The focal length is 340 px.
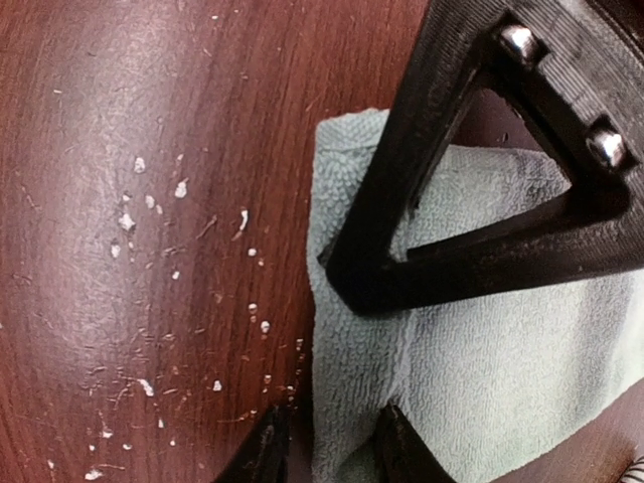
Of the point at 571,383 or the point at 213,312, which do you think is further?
the point at 571,383

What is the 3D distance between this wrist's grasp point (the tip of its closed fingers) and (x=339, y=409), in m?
0.01

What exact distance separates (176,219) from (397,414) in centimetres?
7.8

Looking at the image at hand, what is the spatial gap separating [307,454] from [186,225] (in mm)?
82

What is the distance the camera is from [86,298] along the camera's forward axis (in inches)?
3.01

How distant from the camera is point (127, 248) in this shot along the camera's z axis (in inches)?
3.12

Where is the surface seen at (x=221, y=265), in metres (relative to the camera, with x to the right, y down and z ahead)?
(-0.028, 0.007, 0.087)

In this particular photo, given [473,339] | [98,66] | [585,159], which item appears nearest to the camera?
[585,159]

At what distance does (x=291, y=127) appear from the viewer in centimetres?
8.9

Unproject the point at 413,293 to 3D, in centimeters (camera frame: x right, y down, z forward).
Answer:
(1.8, 1.1, 6.9)

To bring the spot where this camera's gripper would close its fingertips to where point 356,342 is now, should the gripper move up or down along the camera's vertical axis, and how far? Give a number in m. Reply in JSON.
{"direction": "up", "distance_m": 0.028}

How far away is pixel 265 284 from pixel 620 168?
0.275ft

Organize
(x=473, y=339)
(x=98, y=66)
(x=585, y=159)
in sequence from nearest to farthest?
1. (x=585, y=159)
2. (x=98, y=66)
3. (x=473, y=339)

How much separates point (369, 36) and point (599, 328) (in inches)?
6.14

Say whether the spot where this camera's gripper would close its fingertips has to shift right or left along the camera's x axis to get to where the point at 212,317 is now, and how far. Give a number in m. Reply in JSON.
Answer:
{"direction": "left", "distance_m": 0.032}

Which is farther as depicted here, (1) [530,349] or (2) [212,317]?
(1) [530,349]

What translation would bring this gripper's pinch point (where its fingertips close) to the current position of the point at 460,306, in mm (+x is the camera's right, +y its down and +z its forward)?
(39, -34, 6)

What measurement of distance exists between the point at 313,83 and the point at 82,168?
6.9cm

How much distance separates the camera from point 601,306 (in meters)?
0.12

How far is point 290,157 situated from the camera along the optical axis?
9.0cm

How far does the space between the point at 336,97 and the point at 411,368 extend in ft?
0.27

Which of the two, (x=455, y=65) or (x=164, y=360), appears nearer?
(x=455, y=65)

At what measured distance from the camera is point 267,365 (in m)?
0.09

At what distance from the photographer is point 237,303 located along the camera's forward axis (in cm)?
8.9

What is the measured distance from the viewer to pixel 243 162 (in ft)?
0.28

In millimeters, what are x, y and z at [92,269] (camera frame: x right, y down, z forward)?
(-63, 8, 77)

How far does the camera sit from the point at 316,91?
0.297 feet
